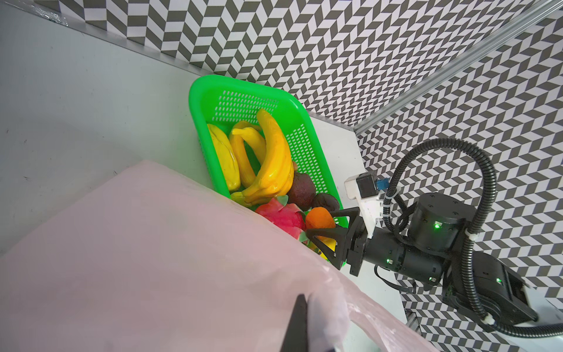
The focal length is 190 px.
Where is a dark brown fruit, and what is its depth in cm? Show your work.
Pixel: (323, 199)
Opposite edges: (313, 199), (339, 204)
Span in pixels = √((339 - 313)² + (204 - 199)²) = 26 px
Real span ≈ 5.8 cm
Distance = focal length · real span / span in pixels = 190 · 5.8 / 26 = 42.4 cm
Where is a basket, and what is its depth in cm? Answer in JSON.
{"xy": [227, 100], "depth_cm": 37.6}
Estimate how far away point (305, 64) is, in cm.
49.5
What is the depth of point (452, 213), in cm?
24.6
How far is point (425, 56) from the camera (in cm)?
56.1
